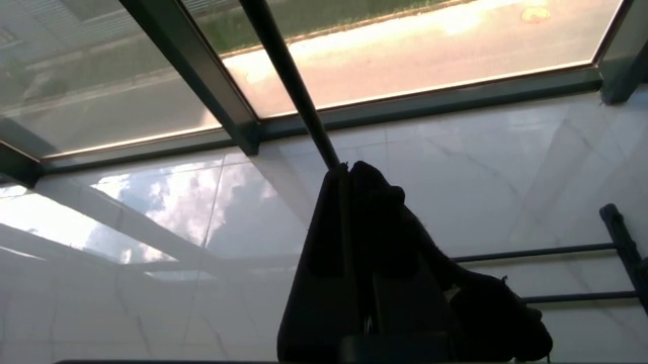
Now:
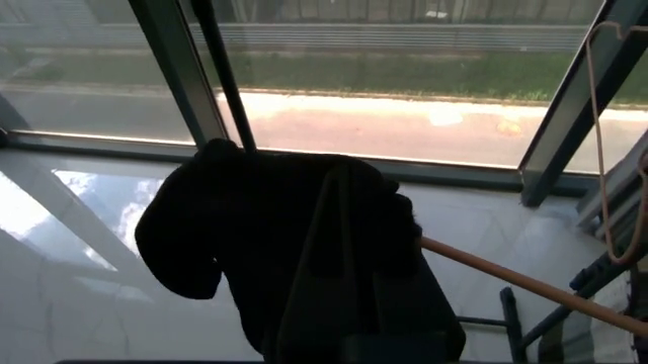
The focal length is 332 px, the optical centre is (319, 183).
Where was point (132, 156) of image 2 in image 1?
[162, 152]
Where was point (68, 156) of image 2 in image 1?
[103, 169]
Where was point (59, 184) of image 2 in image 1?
[104, 196]
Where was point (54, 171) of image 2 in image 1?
[95, 186]
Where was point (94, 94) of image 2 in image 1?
[105, 99]
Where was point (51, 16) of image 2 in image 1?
[32, 25]
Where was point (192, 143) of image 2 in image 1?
[217, 124]
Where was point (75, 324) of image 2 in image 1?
[165, 328]
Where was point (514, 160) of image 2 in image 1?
[582, 53]
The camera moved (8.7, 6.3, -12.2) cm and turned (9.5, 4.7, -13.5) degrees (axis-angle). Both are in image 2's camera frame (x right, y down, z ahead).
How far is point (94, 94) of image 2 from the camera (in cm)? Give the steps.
In image 1: (105, 99)
Lens distortion: small
With the camera's turn undone = (105, 99) rotated by (-9.5, -4.7, 13.5) degrees = (94, 101)
Parallax in y = 101 - 94 = 7 px, too small to triangulate
Depth: about 158.7 cm
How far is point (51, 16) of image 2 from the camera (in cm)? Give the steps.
In image 1: (32, 25)
Lens distortion: small
With the camera's turn undone = (32, 25) rotated by (-9.5, -4.7, 13.5) degrees = (47, 16)
Parallax in x = 47 - 51 = -4 px, too small to triangulate
Depth: about 129.8 cm
